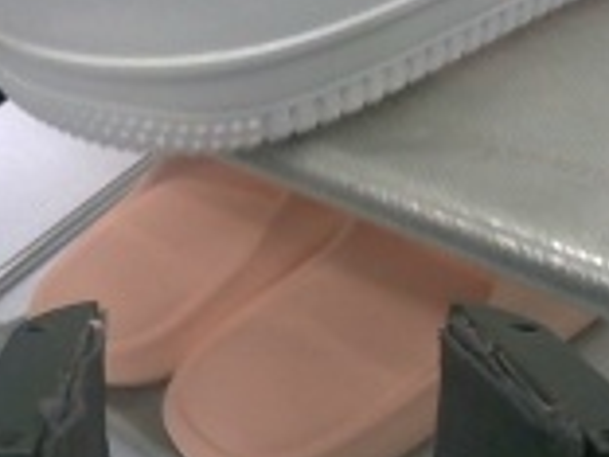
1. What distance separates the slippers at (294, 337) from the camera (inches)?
About 13.0 inches.
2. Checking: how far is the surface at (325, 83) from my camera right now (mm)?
About 153 millimetres.
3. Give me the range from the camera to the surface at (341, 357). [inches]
About 12.7 inches.
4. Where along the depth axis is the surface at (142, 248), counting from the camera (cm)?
About 38.0 centimetres.
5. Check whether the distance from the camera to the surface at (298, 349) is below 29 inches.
Yep.
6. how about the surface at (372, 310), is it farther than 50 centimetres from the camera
Nope.
